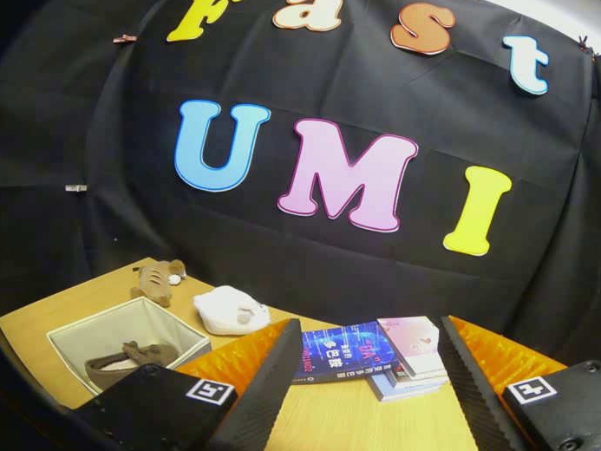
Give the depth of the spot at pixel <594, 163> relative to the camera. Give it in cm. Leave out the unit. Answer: 55.5
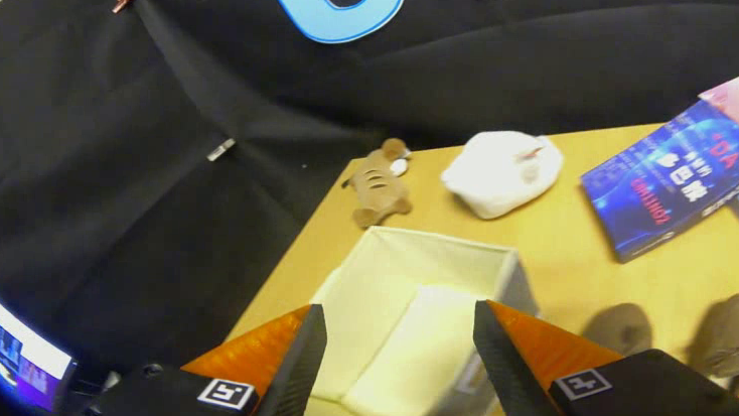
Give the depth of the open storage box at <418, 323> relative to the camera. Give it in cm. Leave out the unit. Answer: 44.0
